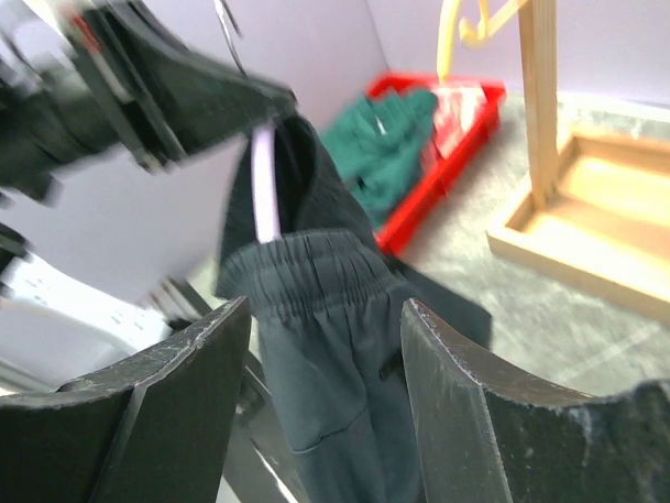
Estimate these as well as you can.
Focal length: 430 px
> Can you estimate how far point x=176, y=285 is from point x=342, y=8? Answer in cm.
approximately 68.4 centimetres
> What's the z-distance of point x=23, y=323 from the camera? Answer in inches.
approximately 30.0 inches
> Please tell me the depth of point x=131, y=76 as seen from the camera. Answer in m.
approximately 0.250 metres
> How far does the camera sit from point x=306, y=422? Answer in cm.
approximately 20.5 centimetres
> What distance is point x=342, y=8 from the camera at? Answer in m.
approximately 0.915 metres
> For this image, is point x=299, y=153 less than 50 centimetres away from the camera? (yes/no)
yes
